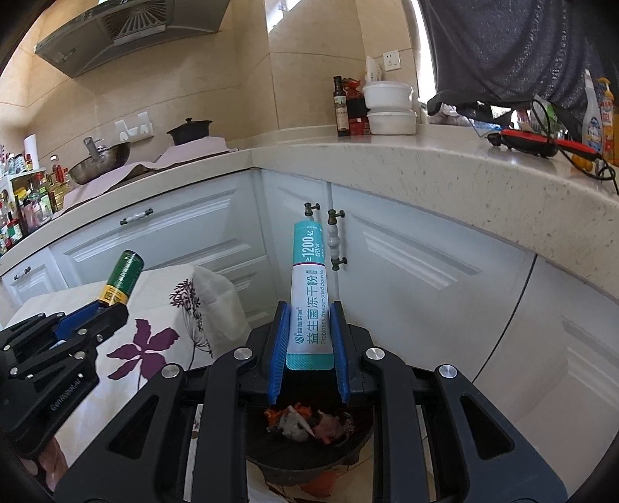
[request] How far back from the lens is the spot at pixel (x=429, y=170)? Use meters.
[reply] 0.192 m
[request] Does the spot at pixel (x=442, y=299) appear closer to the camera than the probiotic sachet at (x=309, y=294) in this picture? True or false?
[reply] false
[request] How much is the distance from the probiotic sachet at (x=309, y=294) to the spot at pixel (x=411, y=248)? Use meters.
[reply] 0.210 m
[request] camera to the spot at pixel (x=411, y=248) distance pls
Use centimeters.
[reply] 28.8 cm
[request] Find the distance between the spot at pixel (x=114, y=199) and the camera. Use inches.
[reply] 20.1 in
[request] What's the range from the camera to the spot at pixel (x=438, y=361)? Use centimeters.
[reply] 28.6 cm
